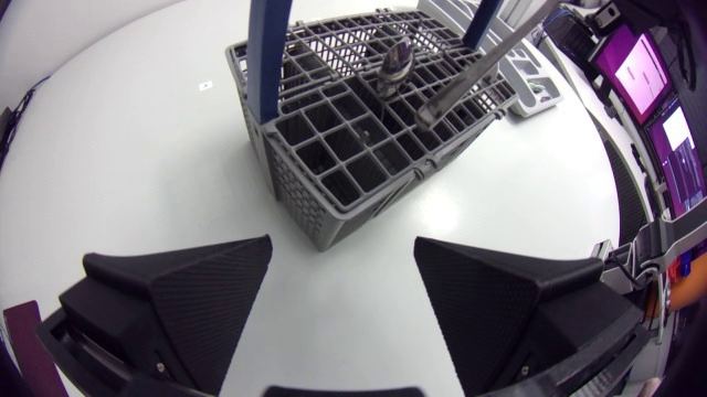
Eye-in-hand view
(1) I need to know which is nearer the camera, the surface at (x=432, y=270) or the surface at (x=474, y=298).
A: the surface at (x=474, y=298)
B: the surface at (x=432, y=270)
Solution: A
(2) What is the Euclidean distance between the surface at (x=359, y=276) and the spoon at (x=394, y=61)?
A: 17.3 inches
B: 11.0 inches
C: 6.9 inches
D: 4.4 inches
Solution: C
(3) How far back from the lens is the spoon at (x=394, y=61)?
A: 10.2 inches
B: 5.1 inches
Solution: B
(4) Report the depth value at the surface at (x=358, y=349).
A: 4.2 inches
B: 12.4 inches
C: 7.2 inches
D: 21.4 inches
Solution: C
